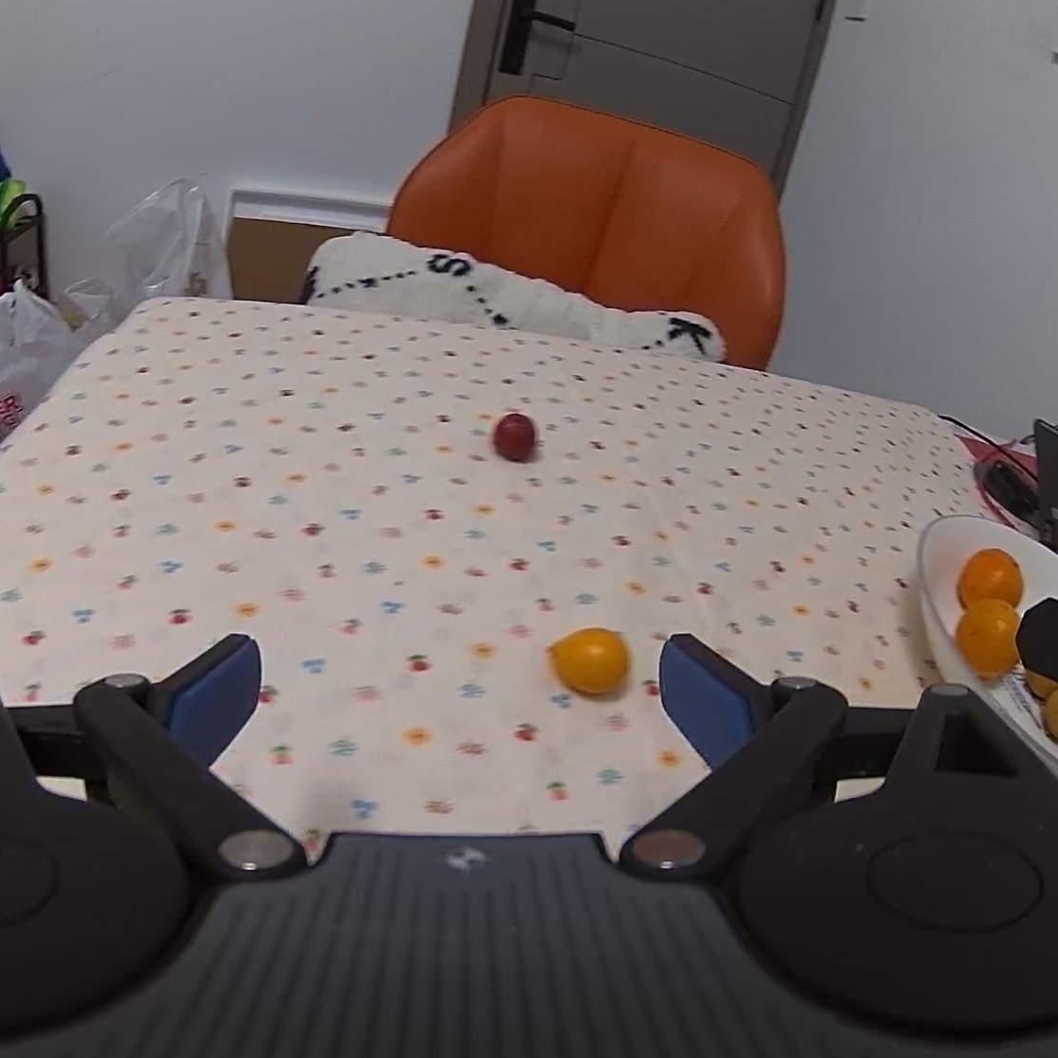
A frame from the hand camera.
For this image, determine the depth of the counter at <301, 507>. Round it. Write numbers in words.
Twelve inches
How much is the width of the small orange fruit at <590, 660>? Round it. Write numbers in words.
One inch
Is it the small orange fruit at <590, 660> or the small red fruit at <516, 435> that's farther from the camera?
The small red fruit
